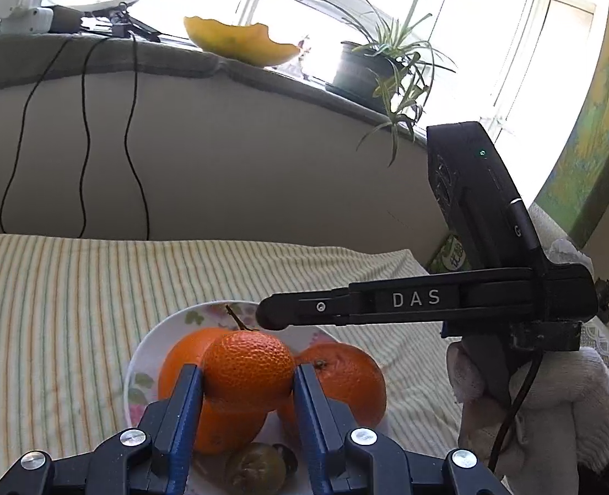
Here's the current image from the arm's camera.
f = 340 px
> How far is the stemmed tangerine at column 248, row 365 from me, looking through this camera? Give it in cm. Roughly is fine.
roughly 11 cm
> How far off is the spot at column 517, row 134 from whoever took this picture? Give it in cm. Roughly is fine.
roughly 180 cm
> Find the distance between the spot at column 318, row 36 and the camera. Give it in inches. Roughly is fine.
roughly 45 in
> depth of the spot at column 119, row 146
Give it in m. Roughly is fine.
roughly 0.38 m
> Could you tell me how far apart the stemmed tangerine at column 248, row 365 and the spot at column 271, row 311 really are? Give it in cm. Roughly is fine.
roughly 9 cm
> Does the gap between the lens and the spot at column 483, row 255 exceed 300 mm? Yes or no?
no
